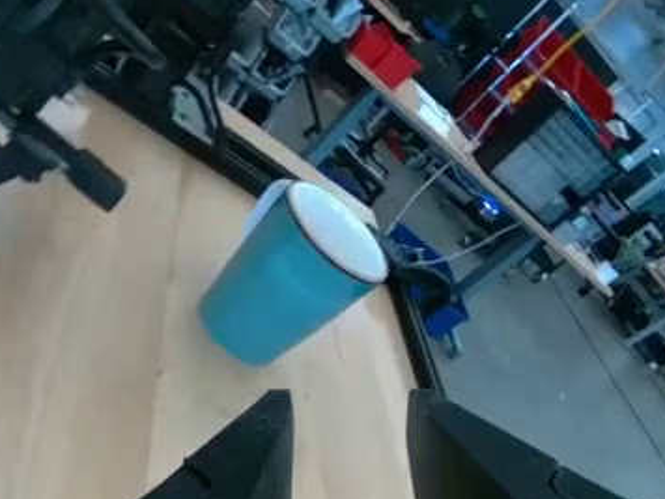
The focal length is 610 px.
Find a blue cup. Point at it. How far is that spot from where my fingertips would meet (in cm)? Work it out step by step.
Where the fingertips would meet: at (346, 412), depth ≈ 10.9 cm
Blue cup: at (305, 268), depth ≈ 39.2 cm
Forward = object depth - fingertip depth = 39.2 - 10.9 = 28.3 cm
Right of the fingertips ≈ 0.1 cm
Down from the fingertips ≈ -4.5 cm
Straight-line distance = √(forward² + right² + down²) = √(28.3² + 0.1² + (-4.5)²) = 28.7 cm
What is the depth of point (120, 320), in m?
0.394
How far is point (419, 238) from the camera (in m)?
3.459
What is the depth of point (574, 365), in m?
4.342
